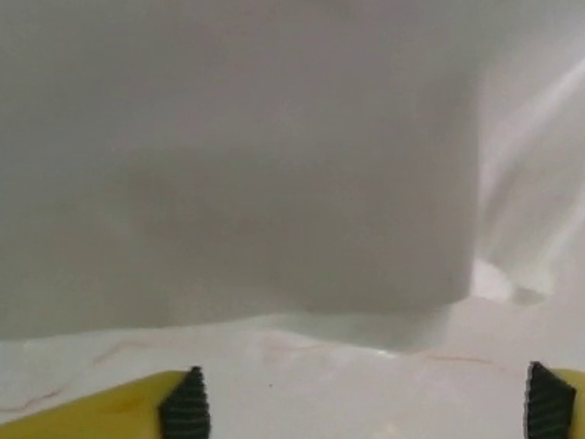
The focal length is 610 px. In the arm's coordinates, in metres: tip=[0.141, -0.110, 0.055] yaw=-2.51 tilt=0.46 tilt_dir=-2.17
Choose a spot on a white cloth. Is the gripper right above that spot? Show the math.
White cloth: pixel (206, 59)
Where the gripper would land: (279, 284)
Offset right in the picture ~ -0.011 m
Offset up in the picture ~ 0.049 m
Picture right, in the arm's axes = (cos(yaw), sin(yaw)) = (cos(-2.51), sin(-2.51)) = (-0.807, -0.590)
Picture up, in the arm's axes = (-sin(yaw), cos(yaw)) = (0.590, -0.807)
Move = offset right * picture right + offset up * picture up = -0.011 * (-0.807, -0.590) + 0.049 * (0.590, -0.807) = (0.038, -0.033) m
New position = tip + move = (0.141, -0.110) + (0.038, -0.033) = (0.179, -0.143) m
Length of the move = sqrt(0.038**2 + (-0.033)**2) = 0.050 m
Lined up (within 0.02 m)? 0.050 >= 0.02, so no
